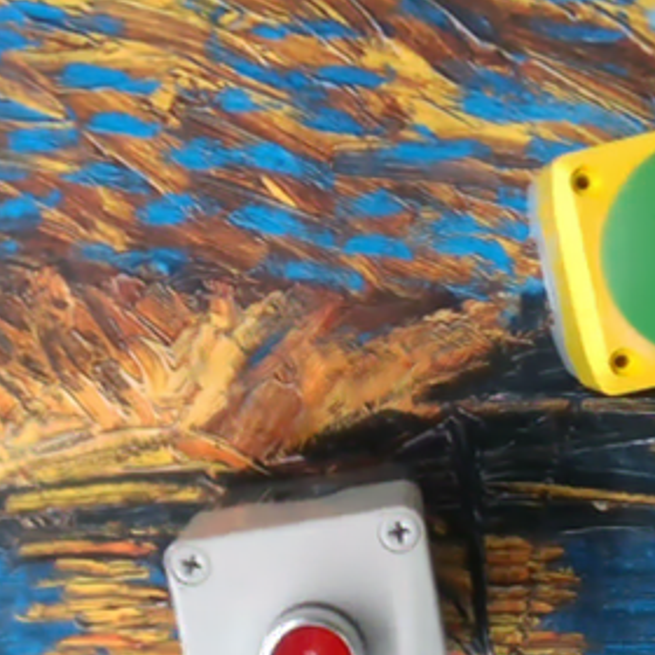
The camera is 371 mm above the table.
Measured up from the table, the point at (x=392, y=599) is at 80 mm.
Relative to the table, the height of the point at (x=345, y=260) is 0 mm.
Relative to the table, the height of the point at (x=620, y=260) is 80 mm.
